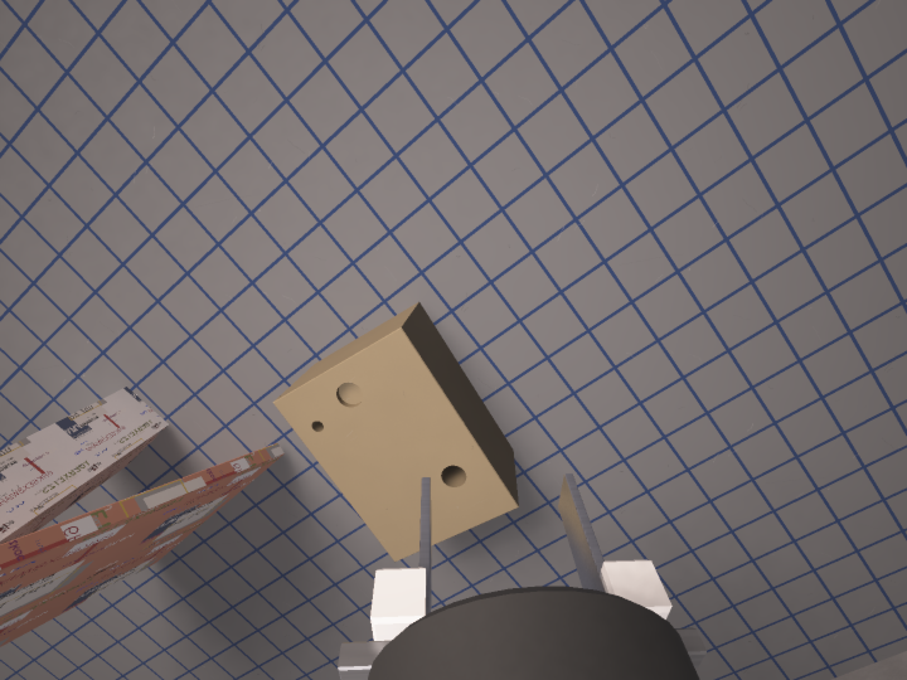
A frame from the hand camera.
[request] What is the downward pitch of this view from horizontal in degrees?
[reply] Roughly 72°.
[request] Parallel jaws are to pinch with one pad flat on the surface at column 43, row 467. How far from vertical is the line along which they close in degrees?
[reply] Roughly 90°.
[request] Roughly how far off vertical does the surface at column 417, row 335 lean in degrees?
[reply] Roughly 0°.
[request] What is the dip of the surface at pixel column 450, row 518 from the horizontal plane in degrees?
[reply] Roughly 0°.
